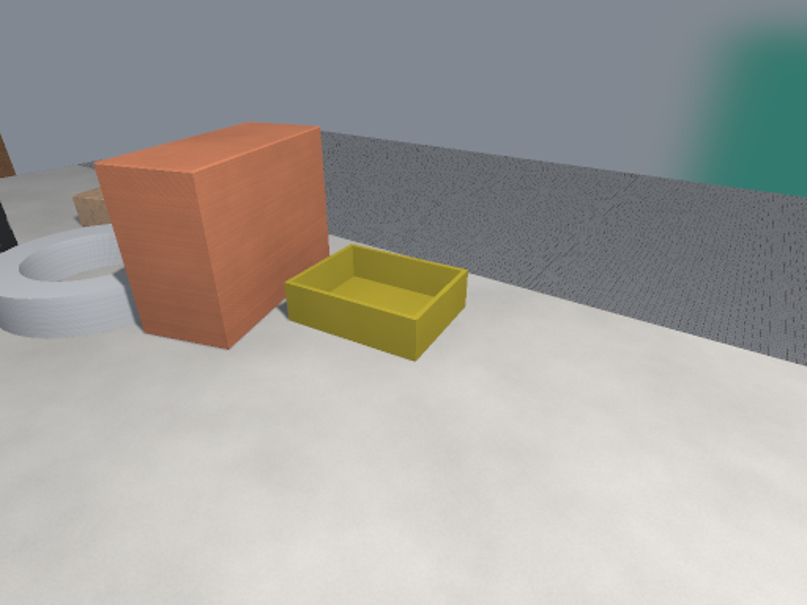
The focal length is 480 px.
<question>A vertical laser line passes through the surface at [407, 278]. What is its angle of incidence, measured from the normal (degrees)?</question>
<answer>90°.</answer>
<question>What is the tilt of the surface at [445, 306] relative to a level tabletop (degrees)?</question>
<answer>89°.</answer>
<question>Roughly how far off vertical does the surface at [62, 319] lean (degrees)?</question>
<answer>0°.</answer>
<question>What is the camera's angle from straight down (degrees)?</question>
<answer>61°.</answer>
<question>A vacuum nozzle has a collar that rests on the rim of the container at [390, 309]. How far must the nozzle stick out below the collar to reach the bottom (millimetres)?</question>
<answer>22 millimeters.</answer>
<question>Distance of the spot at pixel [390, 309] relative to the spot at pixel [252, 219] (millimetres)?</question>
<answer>87 millimeters.</answer>
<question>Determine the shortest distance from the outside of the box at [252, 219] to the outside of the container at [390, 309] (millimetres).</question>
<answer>15 millimeters.</answer>
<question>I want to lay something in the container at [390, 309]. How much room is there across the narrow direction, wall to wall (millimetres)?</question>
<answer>59 millimeters.</answer>
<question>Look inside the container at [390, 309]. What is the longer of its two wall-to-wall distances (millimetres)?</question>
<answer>76 millimeters.</answer>
